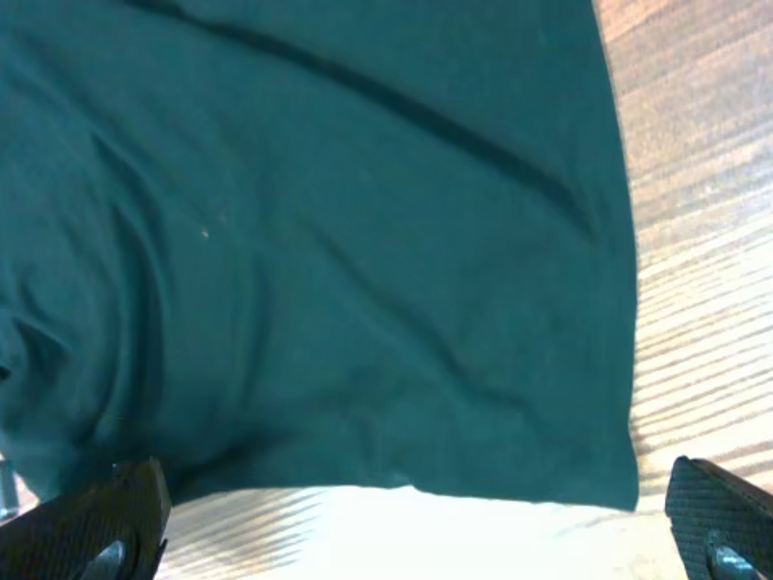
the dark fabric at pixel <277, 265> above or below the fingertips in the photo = above
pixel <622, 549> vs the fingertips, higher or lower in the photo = lower
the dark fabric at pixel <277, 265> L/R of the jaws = left
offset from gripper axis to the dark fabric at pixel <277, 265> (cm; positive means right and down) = (-10.3, 6.1)
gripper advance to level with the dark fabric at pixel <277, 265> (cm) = 25.5
